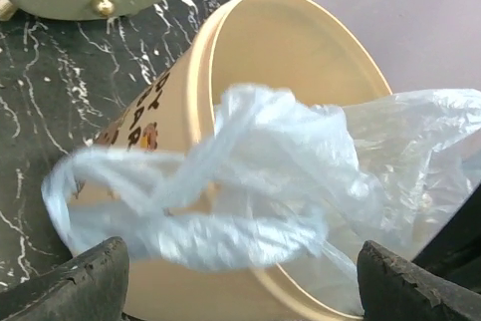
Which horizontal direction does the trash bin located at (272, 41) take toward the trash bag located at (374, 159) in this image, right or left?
right
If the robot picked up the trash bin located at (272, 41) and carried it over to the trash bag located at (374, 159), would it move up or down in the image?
down
